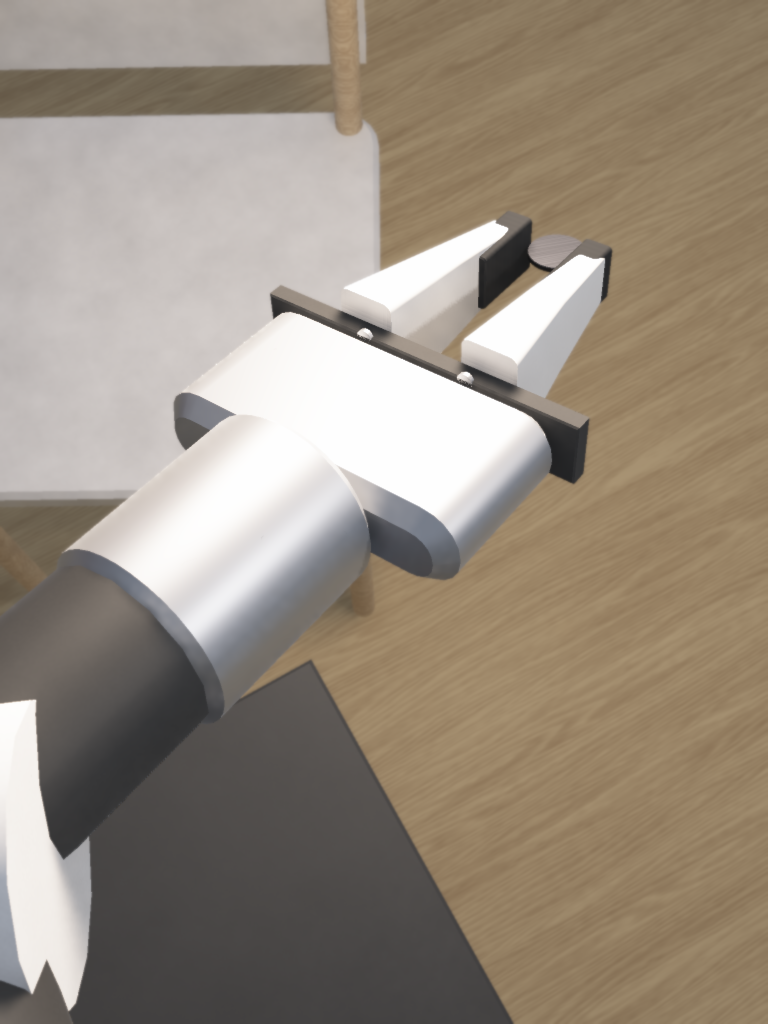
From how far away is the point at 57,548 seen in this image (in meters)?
1.586

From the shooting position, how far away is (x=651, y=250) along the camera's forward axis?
172.3 centimetres

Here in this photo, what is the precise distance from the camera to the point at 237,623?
10.75 inches

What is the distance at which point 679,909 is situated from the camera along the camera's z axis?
142.7cm

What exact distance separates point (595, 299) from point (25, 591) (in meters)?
1.311

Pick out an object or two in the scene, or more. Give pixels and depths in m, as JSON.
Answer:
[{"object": "coin", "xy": [551, 251], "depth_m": 0.386}]

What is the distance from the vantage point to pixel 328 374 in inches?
13.03

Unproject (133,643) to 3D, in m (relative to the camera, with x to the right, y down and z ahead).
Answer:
(-0.053, 0.028, 0.261)

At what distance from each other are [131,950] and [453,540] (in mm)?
381

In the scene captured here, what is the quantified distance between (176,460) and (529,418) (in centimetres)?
9.1

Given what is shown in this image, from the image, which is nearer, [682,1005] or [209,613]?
[209,613]

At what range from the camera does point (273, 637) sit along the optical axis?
28.3 cm

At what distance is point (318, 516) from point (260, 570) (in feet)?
0.068

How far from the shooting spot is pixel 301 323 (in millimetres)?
347

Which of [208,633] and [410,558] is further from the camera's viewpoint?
[410,558]

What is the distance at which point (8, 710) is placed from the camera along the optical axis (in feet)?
0.791

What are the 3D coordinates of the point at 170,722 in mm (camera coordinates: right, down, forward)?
(-46, 46, 266)

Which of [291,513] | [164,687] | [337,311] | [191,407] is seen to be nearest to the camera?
[164,687]
